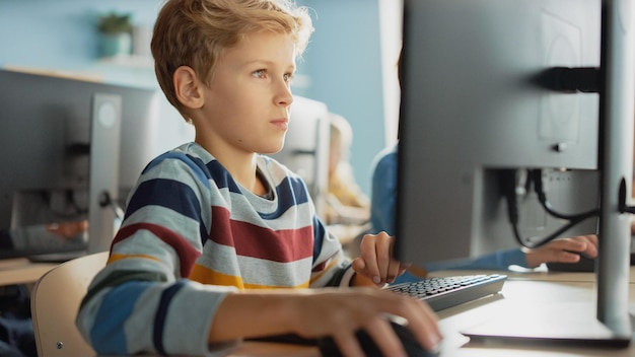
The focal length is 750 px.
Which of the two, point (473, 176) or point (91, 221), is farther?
point (91, 221)

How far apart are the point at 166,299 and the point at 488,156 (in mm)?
339

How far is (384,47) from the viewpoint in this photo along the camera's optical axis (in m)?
5.57

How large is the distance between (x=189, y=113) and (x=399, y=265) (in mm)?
402

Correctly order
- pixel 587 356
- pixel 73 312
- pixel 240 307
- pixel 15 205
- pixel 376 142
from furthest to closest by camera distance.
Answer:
pixel 376 142, pixel 15 205, pixel 73 312, pixel 587 356, pixel 240 307

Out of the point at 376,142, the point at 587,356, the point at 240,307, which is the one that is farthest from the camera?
the point at 376,142

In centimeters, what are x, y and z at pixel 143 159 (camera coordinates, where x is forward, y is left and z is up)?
(213, 50, 5)

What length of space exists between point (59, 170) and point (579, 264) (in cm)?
126

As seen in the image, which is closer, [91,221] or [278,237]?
[278,237]

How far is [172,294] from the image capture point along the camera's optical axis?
67 cm

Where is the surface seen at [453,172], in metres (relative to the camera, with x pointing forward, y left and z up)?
(0.70, -0.13, 0.01)

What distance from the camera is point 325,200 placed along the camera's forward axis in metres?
3.26

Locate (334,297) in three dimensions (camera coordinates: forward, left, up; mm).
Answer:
(625, -14, -100)

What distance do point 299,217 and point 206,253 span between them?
0.83 feet

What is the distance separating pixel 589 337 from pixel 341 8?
520 centimetres

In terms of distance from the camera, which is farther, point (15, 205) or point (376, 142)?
point (376, 142)

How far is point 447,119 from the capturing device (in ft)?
2.27

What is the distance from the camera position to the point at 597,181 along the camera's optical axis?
38.4 inches

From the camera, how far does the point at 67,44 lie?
4.36 metres

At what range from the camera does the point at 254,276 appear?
1084 mm

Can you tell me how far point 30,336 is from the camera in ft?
5.65

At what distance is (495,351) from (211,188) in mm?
419

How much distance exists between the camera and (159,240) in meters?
0.80
